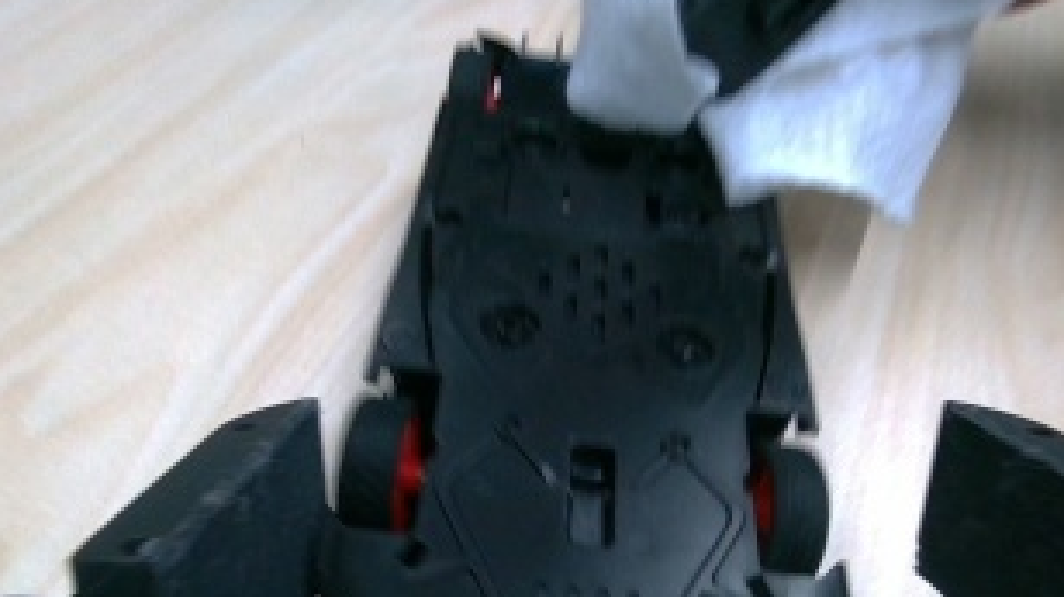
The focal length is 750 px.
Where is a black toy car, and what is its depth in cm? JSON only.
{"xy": [571, 550], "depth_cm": 8.2}
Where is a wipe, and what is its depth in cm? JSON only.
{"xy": [837, 119], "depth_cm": 13.3}
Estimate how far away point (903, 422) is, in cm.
15.1
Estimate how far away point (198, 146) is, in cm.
18.5
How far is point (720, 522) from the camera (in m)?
0.09
